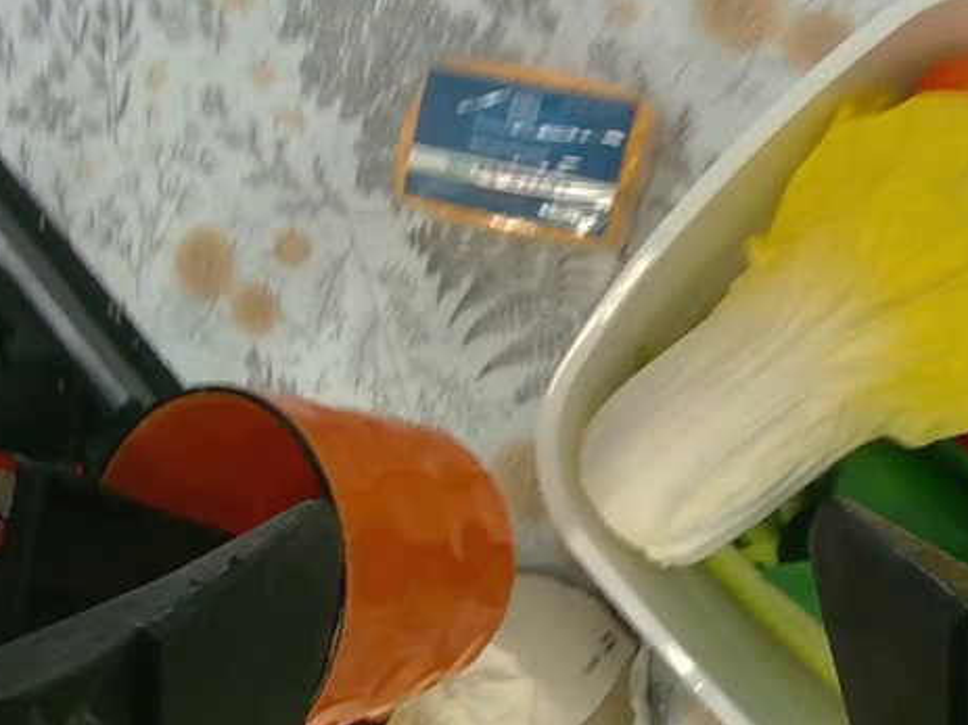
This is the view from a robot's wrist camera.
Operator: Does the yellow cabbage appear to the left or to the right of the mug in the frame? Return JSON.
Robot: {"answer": "right"}
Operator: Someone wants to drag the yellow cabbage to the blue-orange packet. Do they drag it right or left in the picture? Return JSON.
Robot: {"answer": "left"}
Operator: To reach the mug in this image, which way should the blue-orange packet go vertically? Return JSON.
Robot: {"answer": "down"}
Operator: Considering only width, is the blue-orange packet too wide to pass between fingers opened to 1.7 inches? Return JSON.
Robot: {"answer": true}
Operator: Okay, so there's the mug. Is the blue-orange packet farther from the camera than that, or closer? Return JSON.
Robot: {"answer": "farther"}
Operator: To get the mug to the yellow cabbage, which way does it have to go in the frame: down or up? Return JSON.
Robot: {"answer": "up"}
